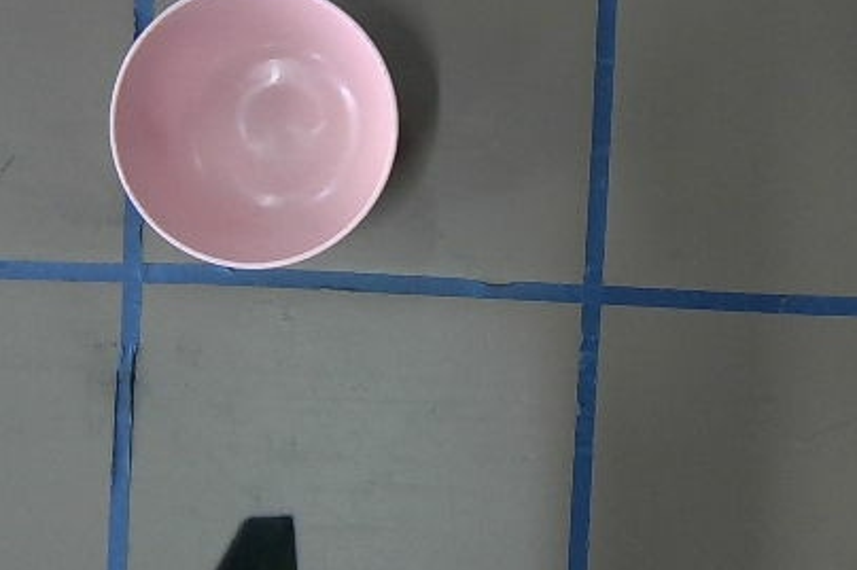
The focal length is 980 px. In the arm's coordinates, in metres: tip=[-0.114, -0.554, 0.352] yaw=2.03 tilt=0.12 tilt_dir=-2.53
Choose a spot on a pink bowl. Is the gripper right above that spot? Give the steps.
Pink bowl: at (255, 111)
Spot straight below the gripper: (549, 299)
Gap right in the picture ≈ -0.151 m
Gap up in the picture ≈ 0.099 m
Picture right, in the arm's axes = (cos(yaw), sin(yaw)) = (cos(2.03), sin(2.03)) = (-0.443, 0.896)
Picture up, in the arm's axes = (-sin(yaw), cos(yaw)) = (-0.896, -0.443)
Move = gap right * picture right + gap up * picture up = -0.151 * (-0.443, 0.896) + 0.099 * (-0.896, -0.443) = (-0.022, -0.179) m
Goal = tip + move = (-0.114, -0.554) + (-0.022, -0.179) = (-0.136, -0.733) m
Distance to move = sqrt((-0.022)^2 + (-0.179)^2) = 0.180 m
Lined up (within 0.02 m)? 0.180 >= 0.02, so no
